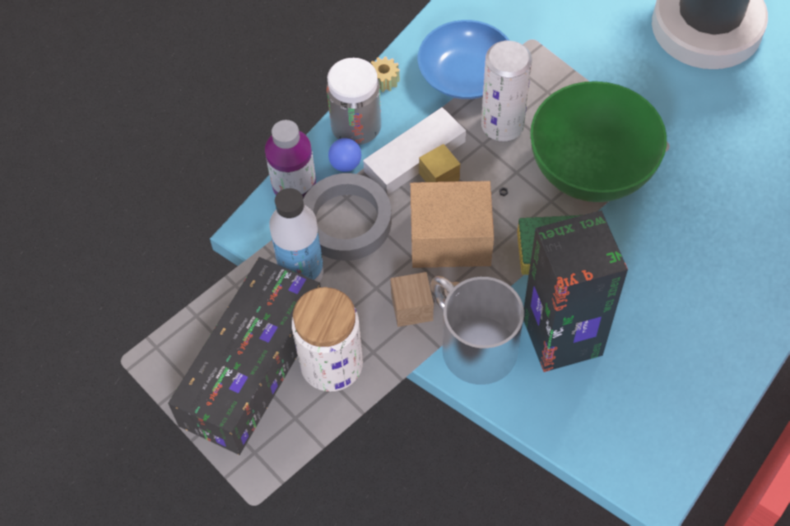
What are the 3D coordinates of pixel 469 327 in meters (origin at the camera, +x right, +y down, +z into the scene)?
(0.083, 0.072, 1.390)

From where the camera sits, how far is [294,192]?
4.283 feet

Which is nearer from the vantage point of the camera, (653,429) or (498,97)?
(653,429)

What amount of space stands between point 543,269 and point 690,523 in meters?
0.92

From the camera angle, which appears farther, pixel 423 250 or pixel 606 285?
pixel 423 250

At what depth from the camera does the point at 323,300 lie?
4.184 feet

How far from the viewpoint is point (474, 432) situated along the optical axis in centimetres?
207.6

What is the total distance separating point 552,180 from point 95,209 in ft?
3.78

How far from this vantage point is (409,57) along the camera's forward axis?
1.59 m

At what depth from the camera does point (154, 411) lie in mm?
2107

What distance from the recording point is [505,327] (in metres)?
1.39

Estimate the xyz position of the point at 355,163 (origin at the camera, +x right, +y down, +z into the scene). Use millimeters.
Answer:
(-48, -118, 1479)

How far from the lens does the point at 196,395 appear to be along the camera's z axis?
50.75 inches

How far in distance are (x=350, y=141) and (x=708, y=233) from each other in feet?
1.42

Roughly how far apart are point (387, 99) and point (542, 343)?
40.4 centimetres

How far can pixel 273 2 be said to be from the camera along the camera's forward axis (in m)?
2.55
